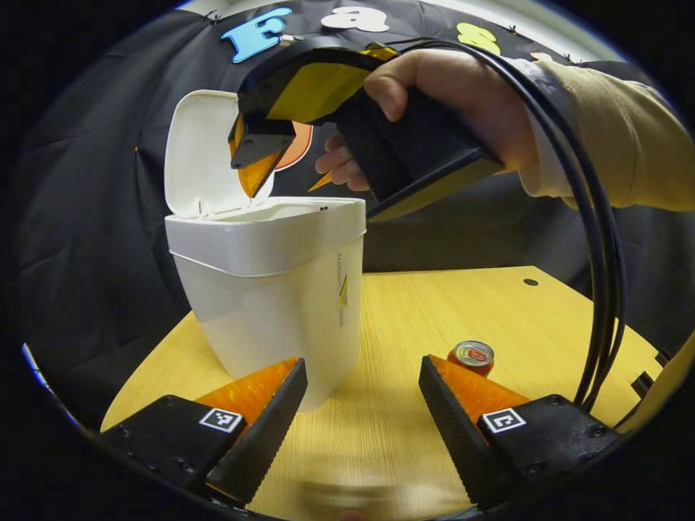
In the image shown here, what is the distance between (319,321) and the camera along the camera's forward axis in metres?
0.218

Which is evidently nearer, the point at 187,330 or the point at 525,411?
the point at 525,411

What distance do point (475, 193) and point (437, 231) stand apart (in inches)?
6.17

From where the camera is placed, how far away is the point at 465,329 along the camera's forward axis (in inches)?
16.11

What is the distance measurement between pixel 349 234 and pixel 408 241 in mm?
406

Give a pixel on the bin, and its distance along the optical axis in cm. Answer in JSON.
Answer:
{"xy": [270, 288], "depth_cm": 17.2}

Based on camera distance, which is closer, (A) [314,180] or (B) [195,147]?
(B) [195,147]

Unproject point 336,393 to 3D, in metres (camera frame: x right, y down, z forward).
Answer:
(-0.019, 0.206, 0.288)

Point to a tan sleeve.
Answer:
(630, 150)

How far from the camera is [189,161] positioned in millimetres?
219

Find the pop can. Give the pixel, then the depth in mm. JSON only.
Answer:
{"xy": [470, 358], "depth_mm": 220}

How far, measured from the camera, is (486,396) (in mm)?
80

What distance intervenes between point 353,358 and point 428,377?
0.777 feet

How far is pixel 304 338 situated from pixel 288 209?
0.223 meters

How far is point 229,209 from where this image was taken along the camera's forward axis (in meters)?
0.290

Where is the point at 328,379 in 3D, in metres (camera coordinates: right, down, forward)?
(-0.026, 0.164, 0.264)

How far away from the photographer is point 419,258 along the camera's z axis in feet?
2.115

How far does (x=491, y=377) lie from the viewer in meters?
0.284

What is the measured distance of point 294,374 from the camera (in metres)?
0.120
